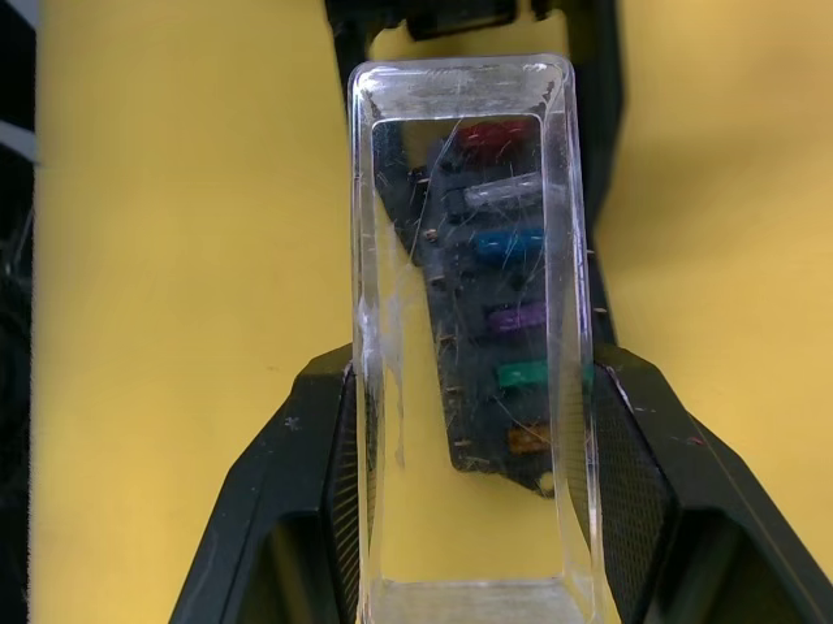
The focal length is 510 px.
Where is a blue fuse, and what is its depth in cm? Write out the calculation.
Pixel: (508, 246)
Opposite edges: (476, 249), (542, 244)
Apparent size = √((542 − 476)² + (249 − 244)²) = 66 px
True size ≈ 1.3 cm
Distance from the camera = focal length × true size ÷ apparent size = 510 × 1.3 ÷ 66 = 10.0 cm
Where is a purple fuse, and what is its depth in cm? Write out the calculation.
Pixel: (522, 317)
Opposite edges: (488, 324), (545, 312)
Apparent size = √((545 − 488)² + (324 − 312)²) = 58 px
True size ≈ 1.1 cm
Distance from the camera = focal length × true size ÷ apparent size = 510 × 1.1 ÷ 58 = 9.7 cm
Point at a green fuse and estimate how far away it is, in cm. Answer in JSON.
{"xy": [522, 373], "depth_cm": 10.1}
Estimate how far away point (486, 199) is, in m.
0.103
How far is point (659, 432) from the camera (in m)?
0.067
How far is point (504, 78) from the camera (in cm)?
9.8
